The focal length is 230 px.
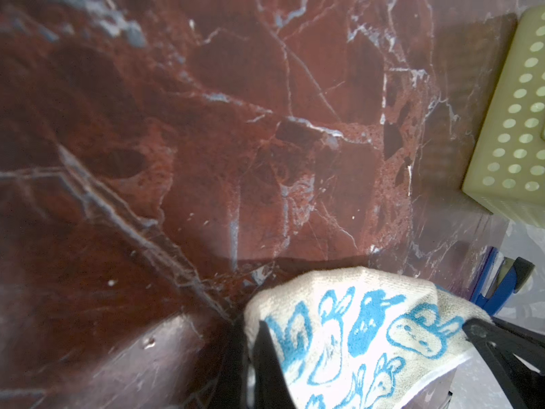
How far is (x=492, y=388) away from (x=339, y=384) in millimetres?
733

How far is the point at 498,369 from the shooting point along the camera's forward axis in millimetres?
192

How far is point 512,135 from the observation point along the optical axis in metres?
0.264

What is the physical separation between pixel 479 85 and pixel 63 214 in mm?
350

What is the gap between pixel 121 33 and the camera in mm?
62

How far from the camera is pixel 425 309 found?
20.7 centimetres

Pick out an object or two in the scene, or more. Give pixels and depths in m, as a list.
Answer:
- towel (352, 336): 0.170 m
- green basket (522, 123): 0.260 m

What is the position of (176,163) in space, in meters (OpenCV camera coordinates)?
(-0.035, -0.014, 0.079)

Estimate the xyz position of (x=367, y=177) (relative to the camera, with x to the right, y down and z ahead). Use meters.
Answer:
(0.062, -0.017, 0.159)

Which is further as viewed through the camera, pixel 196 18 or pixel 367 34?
pixel 367 34

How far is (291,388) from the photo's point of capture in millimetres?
127

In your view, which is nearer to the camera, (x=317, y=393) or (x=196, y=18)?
(x=196, y=18)

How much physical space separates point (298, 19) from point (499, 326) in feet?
0.790

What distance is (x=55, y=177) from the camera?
5.9 centimetres

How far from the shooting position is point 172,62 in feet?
0.234

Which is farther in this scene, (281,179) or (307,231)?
(307,231)

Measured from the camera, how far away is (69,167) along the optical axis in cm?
6.1

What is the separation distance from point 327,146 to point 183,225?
3.33 inches
